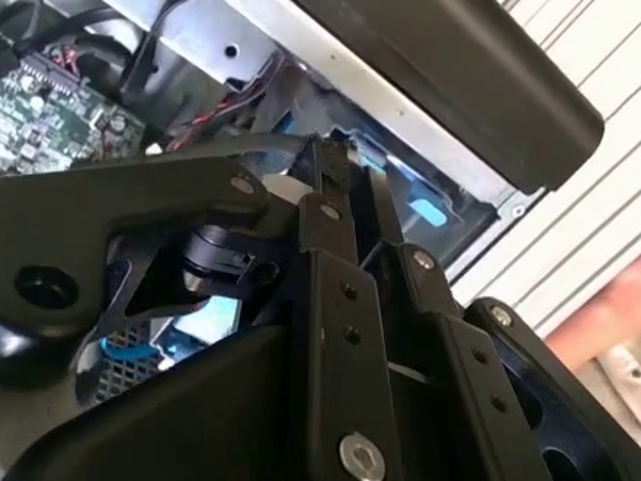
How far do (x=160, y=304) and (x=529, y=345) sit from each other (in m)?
0.070

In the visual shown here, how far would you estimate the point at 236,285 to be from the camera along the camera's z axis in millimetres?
109

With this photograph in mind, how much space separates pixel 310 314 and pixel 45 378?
3.5 cm

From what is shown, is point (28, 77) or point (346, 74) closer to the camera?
point (346, 74)

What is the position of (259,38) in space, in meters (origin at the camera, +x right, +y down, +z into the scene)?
(-0.024, -0.079, 0.219)

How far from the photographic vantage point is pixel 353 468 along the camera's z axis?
0.064m

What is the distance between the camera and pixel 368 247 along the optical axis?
0.133 metres

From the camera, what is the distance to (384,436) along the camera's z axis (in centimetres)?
7.1

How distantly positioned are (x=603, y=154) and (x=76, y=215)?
40.8 centimetres

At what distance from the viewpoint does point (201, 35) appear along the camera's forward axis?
213 millimetres

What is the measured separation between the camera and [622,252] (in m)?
0.470

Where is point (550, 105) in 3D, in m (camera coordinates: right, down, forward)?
(0.073, -0.043, 0.181)

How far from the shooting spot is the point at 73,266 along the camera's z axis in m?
0.073

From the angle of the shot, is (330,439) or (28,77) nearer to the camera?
(330,439)

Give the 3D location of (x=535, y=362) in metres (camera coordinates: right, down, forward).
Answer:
(0.039, 0.022, 0.106)

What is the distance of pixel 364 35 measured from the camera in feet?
0.508

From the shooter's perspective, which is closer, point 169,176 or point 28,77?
point 169,176

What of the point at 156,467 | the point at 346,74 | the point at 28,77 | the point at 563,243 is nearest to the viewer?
the point at 156,467

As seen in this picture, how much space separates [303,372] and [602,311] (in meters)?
0.634

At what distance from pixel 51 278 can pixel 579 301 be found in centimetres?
49.4

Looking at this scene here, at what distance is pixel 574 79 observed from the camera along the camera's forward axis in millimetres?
369

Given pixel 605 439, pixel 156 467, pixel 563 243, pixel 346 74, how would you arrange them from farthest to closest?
pixel 563 243 → pixel 346 74 → pixel 605 439 → pixel 156 467

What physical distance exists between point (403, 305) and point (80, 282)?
0.061m
